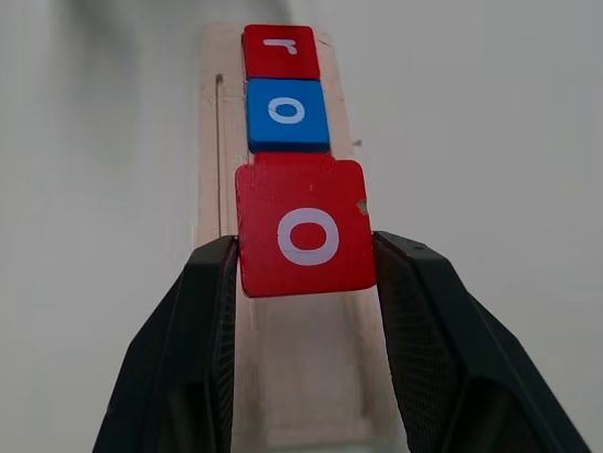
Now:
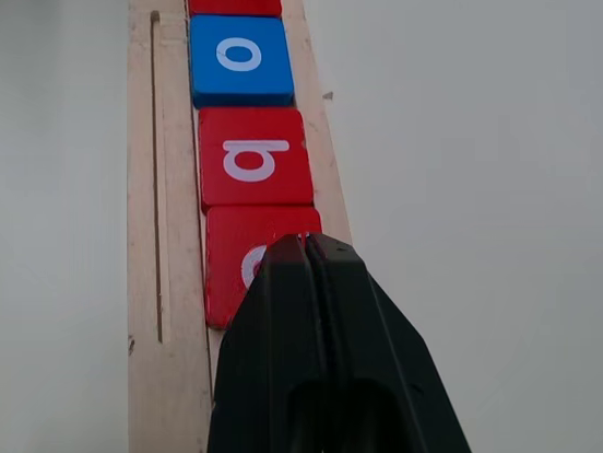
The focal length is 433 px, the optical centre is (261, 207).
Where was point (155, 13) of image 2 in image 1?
[219, 76]
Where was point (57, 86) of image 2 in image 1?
[140, 134]
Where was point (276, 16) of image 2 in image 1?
[316, 79]
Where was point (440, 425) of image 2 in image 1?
on the gripper
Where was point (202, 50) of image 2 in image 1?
[257, 107]
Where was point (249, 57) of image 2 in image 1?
[294, 112]
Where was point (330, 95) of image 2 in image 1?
[359, 143]
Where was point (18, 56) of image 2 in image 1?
[110, 110]
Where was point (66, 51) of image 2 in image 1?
[147, 106]
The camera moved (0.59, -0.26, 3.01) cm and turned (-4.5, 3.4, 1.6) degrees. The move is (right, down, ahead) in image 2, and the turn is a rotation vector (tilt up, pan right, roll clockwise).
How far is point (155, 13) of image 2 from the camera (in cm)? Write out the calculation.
Match in image 1: (219, 76)
Lens distortion: small
With the camera's turn undone = (219, 76) rotated by (4.5, -3.4, -1.6) degrees = (187, 38)
Shift in x = 187 − 155 = 32 px
Pixels from centre = 187 − 261 = -74 px
Depth = (focal length × move right − pixels from centre × move ahead) / shift = (433 × 0.59 − (-74) × 3.01) / 32 = (255.47 − (-222.74)) / 32 = 478.21 / 32 = 14.9 cm
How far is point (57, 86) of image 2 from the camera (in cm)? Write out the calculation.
Match in image 1: (140, 134)
Lens distortion: small
With the camera's turn undone = (140, 134) rotated by (4.5, -3.4, -1.6) degrees = (107, 101)
Shift in x = 107 − 57 = 50 px
Pixels from centre = 107 − 261 = -154 px
Depth = (focal length × move right − pixels from centre × move ahead) / shift = (433 × 0.59 − (-154) × 3.01) / 50 = (255.47 − (-463.54)) / 50 = 719.01 / 50 = 14.4 cm
